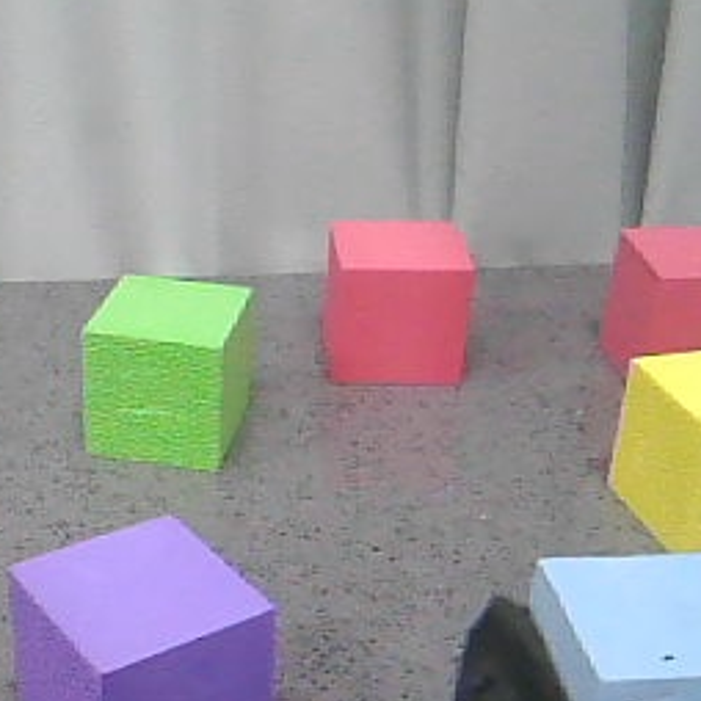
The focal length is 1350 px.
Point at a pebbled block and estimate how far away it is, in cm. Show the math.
Location: (169, 346)
Opposite edges: (158, 462), (175, 280)
Size in the image = sqrt((175 - 158)^2 + (462 - 280)^2) = 183 px
Actual size: about 8.1 cm
Depth = focal length * actual size / size in the image = 1350 * 8.1 / 183 = 59.8 cm
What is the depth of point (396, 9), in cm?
69.3
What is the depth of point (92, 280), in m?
0.75
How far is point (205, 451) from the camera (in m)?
0.57
